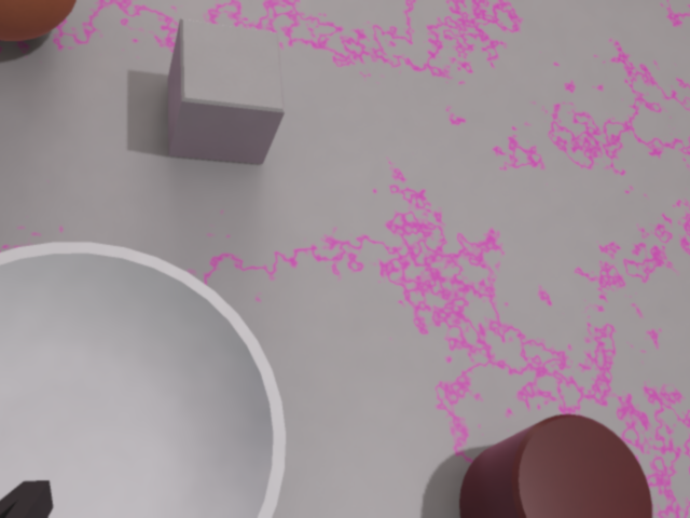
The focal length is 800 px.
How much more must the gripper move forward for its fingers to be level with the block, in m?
0.135 m
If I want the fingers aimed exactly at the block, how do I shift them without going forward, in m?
left: 0.046 m and up: 0.038 m
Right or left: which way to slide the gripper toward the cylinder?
right
